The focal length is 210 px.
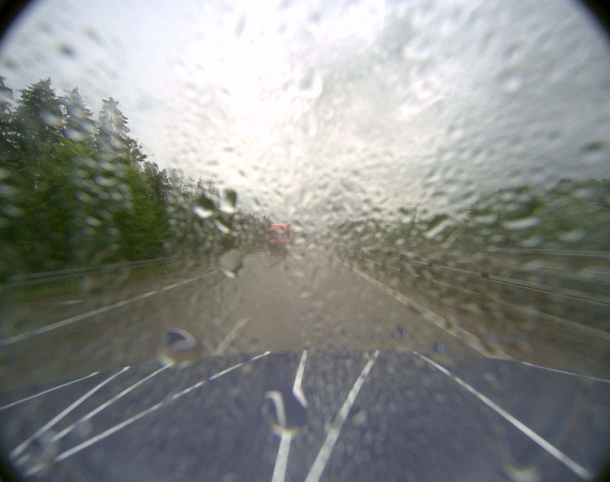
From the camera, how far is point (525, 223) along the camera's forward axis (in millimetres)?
19887

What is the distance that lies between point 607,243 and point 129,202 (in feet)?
93.7

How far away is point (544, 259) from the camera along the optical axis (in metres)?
15.0

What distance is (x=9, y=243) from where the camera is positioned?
7834 millimetres

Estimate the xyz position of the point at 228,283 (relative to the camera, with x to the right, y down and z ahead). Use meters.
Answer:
(-3.11, 1.61, 8.59)

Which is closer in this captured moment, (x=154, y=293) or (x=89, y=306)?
(x=89, y=306)

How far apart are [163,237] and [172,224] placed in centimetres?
372

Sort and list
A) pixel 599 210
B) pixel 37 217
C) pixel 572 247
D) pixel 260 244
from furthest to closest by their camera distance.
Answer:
pixel 260 244, pixel 572 247, pixel 599 210, pixel 37 217

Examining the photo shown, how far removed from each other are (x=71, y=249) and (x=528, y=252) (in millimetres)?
27390

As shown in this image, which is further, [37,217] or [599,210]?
[599,210]

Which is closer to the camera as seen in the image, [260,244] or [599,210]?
[599,210]

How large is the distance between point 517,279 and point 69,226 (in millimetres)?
20551

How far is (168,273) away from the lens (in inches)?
474

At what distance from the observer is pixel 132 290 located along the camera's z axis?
7965mm

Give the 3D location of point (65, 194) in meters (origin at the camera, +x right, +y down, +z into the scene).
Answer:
(-10.26, -2.10, 9.14)

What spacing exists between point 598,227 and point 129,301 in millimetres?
26261

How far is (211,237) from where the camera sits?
27404 mm

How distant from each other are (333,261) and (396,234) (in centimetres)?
3797

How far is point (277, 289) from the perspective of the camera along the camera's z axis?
22.9 ft

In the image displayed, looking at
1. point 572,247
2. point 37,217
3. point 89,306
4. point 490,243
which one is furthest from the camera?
point 490,243

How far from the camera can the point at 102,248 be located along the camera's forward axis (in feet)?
38.0

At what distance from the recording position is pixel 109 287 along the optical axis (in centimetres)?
847

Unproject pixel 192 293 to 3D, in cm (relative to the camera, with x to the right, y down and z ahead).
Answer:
(-378, 166, 710)
